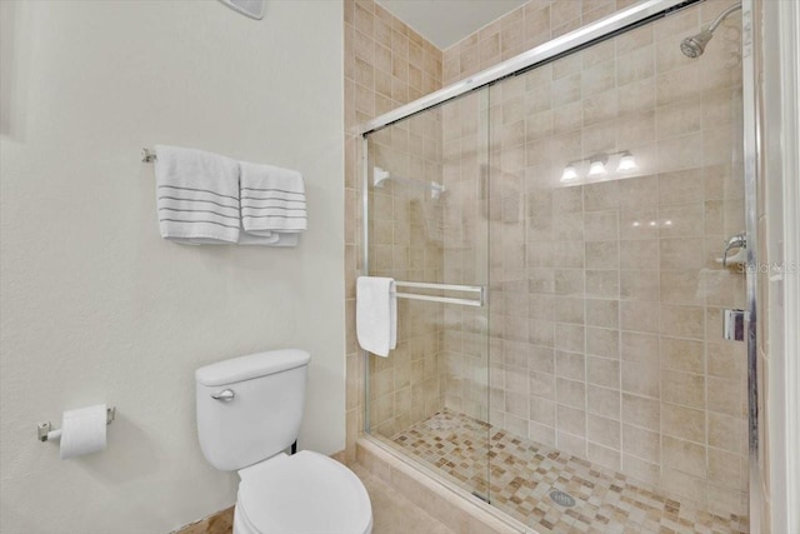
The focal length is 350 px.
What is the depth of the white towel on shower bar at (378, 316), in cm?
165.6
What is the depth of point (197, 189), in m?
1.178
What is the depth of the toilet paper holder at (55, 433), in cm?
98.3
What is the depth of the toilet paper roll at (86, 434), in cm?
99.0
